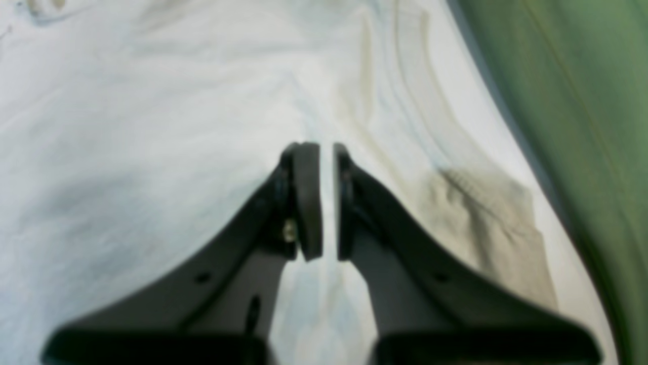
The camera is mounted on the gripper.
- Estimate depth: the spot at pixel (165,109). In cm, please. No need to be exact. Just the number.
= 21
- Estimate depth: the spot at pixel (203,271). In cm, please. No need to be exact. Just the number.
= 6
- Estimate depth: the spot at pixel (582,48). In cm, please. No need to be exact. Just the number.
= 19
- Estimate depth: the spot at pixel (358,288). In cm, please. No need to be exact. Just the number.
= 18
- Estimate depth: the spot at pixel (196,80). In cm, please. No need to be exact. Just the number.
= 21
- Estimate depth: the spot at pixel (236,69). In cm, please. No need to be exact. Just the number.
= 21
